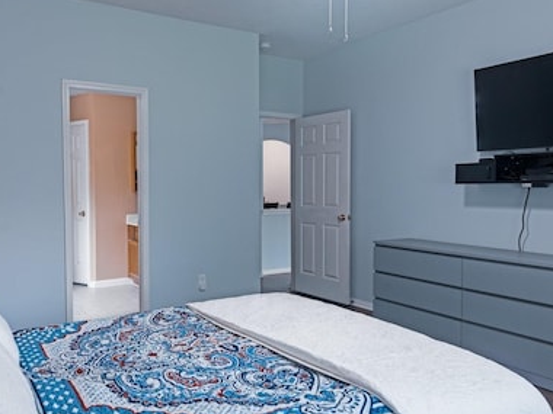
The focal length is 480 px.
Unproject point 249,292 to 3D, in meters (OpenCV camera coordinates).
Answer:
(-0.28, 0.84, 4.72)

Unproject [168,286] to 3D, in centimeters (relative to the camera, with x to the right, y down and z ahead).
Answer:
(-97, 71, 420)

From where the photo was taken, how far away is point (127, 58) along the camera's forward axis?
3.94 metres

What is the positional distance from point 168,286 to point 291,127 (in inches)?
99.5

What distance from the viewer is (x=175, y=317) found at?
7.69 feet

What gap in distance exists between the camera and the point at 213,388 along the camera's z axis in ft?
5.04

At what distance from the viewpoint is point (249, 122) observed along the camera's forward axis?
4.71m

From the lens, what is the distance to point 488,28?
3.99 m

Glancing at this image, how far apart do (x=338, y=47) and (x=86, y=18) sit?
2.63 metres

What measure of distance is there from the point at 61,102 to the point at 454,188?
3303 millimetres

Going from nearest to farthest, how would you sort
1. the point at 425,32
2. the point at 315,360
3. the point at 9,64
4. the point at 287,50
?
the point at 315,360, the point at 9,64, the point at 425,32, the point at 287,50

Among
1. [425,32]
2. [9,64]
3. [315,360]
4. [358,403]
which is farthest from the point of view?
[425,32]

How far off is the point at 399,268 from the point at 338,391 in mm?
2654

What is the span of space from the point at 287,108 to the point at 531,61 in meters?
2.60

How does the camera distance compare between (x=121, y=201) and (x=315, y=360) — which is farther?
(x=121, y=201)

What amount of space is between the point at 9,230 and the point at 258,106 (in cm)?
260

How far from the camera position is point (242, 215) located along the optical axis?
470 cm

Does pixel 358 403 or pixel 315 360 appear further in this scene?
pixel 315 360

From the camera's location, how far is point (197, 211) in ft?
14.4

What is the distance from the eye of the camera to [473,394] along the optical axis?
155 centimetres

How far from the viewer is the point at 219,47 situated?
14.7ft

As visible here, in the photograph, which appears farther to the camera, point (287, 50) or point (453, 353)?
point (287, 50)

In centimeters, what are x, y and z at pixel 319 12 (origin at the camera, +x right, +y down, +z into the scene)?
(35, -165, 414)
